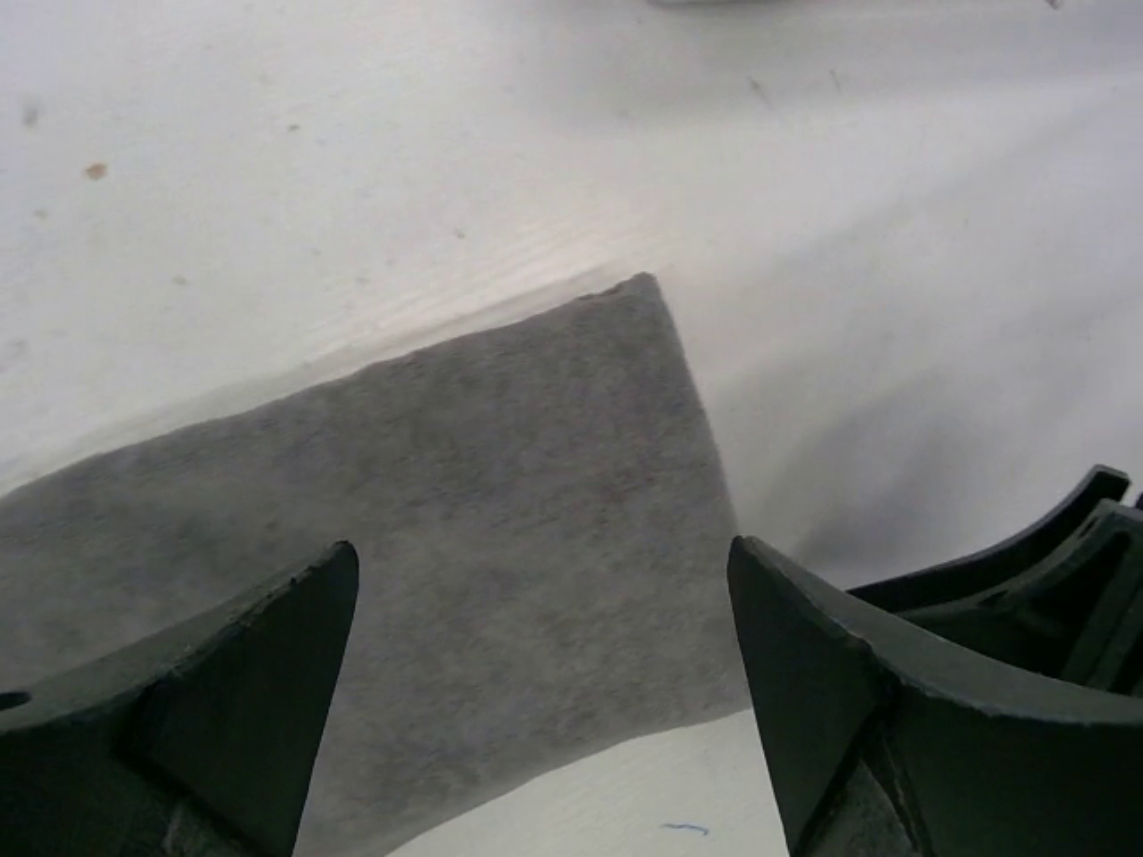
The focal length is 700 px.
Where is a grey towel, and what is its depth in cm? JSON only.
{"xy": [522, 477], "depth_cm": 27.6}
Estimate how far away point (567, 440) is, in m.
0.28
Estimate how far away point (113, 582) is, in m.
0.25
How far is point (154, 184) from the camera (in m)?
0.26
